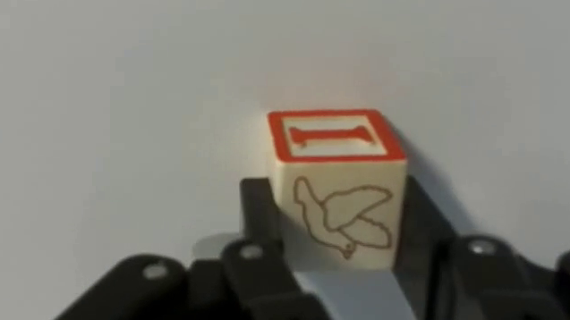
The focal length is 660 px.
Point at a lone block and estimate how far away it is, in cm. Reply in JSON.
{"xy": [338, 199], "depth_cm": 14.8}
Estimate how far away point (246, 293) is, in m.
0.111
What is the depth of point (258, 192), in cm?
15.6
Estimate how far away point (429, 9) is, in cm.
16.0
